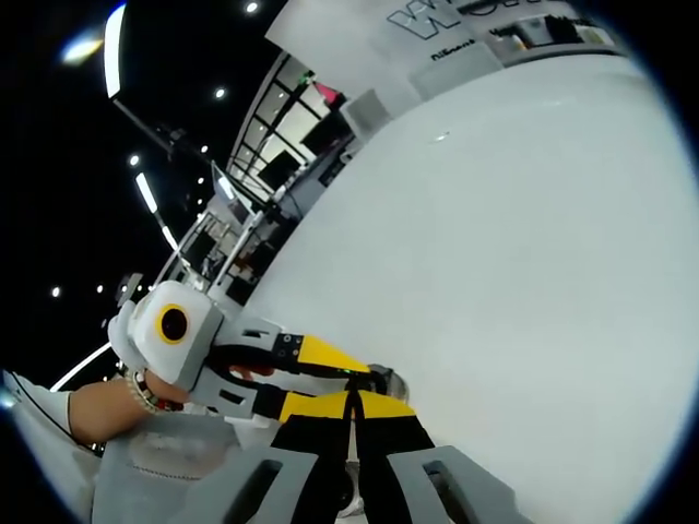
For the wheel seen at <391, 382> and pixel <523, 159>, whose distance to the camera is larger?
The more distant is pixel <523, 159>.
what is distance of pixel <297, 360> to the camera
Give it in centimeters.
It's about 13.9 cm away.
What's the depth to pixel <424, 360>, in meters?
Looks like 0.139 m.
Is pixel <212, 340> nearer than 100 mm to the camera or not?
no
